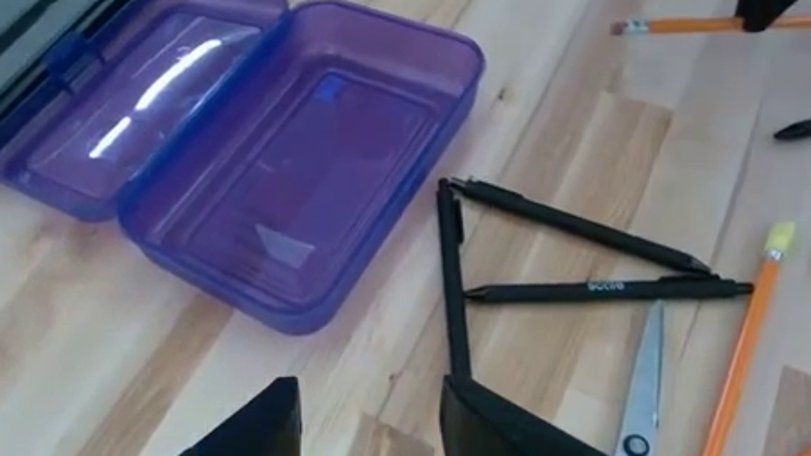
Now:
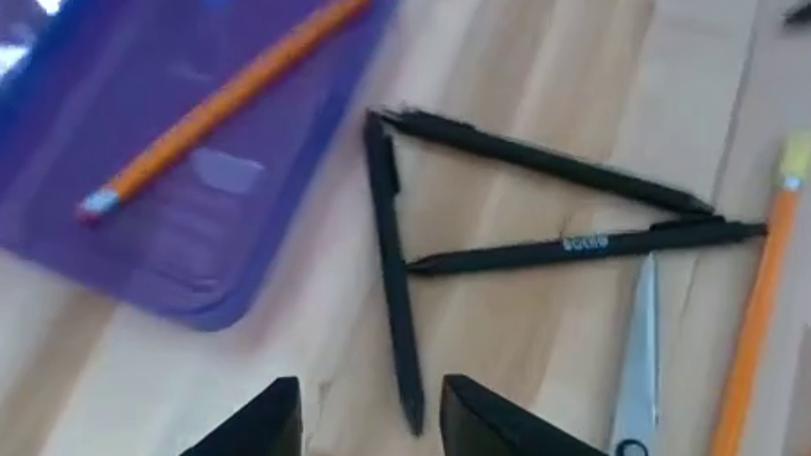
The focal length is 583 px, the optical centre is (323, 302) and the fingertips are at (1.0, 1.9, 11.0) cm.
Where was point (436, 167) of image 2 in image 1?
[492, 224]
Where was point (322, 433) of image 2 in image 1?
[389, 412]
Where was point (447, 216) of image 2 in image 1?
[498, 260]
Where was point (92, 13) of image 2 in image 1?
[243, 93]
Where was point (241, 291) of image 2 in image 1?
[329, 306]
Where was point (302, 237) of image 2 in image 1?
[383, 268]
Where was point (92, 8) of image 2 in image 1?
[243, 89]
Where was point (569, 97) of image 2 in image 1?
[599, 180]
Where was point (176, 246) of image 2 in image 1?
[280, 269]
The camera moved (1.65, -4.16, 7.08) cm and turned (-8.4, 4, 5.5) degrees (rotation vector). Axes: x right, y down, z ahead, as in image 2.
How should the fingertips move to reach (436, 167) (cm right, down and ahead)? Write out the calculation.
Match in image 1: (492, 224)
Lens distortion: small
Corrected for the turn = (492, 224) rotated by (8.4, -4, -5.5) degrees = (441, 122)
Disparity in y = 122 - 167 = -45 px
Pixels from centre = 122 - 302 = -180 px
Depth = (focal length × move down - pixels from centre × move ahead) / disparity = (583 × (-4.16) - (-180) × 7.08) / (-45) = (-2425.28 - (-1274.4)) / (-45) = -1150.88 / (-45) = 25.6 cm
Right of the camera = (x - centre x) × depth / focal length = (436 - 323) × 25.6 / 583 = 5.0 cm
Down from the camera = (y - centre y) × depth / focal length = (167 - 302) × 25.6 / 583 = -5.9 cm
Offset = (right, down, depth) - fingertips = (5.0, -5.9, 25.6) - (1.0, 1.9, 11.0) = (4.0, -7.8, 14.6) cm
If I closed now, would that point be between the fingertips? no
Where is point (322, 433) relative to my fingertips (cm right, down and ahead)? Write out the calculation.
Match in image 1: (389, 412)
Lens distortion: small
Corrected for the turn = (389, 412) rotated by (8.4, -4, -5.5) degrees = (353, 320)
Disparity in y = 320 - 433 = -113 px
Pixels from centre = 320 - 302 = 18 px
Depth = (focal length × move down - pixels from centre × move ahead) / disparity = (583 × (-4.16) - 18 × 7.08) / (-113) = (-2425.28 - 127.44) / (-113) = -2552.72 / (-113) = 22.6 cm
Right of the camera = (x - centre x) × depth / focal length = (322 - 323) × 22.6 / 583 = 0.0 cm
Down from the camera = (y - centre y) × depth / focal length = (433 - 302) × 22.6 / 583 = 5.1 cm
Offset = (right, down, depth) - fingertips = (0.0, 5.1, 22.6) - (1.0, 1.9, 11.0) = (-1.0, 3.2, 11.6) cm
If I closed now, would that point be between the fingertips? no
